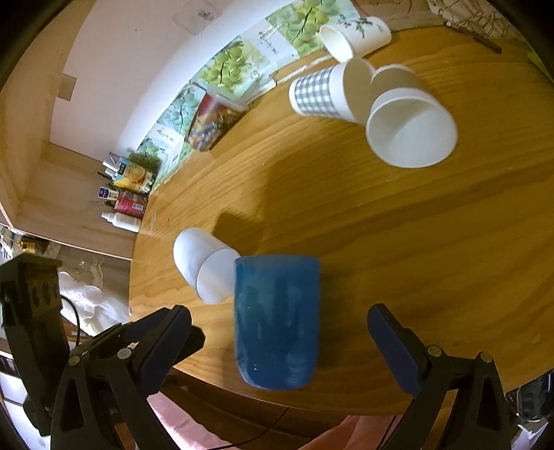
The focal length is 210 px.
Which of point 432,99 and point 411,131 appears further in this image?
point 411,131

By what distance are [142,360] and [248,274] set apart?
0.332 ft

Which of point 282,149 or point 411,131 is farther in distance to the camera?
point 282,149

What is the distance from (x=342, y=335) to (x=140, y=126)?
2.049 ft

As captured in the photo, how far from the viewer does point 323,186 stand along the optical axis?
19.9 centimetres

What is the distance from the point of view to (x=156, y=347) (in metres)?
0.070

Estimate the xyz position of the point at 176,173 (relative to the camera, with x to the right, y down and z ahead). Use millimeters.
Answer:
(-245, -167, 443)

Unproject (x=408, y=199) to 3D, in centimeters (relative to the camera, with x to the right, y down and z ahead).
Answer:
(10.3, -3.6, 14.8)

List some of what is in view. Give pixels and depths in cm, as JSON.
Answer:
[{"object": "wooden table", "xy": [398, 225], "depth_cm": 15.0}, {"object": "blue cup", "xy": [276, 320], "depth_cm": 14.1}]

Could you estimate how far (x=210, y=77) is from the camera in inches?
13.02

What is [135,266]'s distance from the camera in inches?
20.08

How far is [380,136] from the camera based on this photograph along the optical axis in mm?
131

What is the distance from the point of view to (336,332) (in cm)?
16.1

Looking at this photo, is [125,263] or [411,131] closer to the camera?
[411,131]

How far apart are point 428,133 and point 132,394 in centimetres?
21.3

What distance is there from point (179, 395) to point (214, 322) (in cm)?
144.7

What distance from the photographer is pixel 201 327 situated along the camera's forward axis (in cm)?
26.6

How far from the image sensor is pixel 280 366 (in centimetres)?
13.4
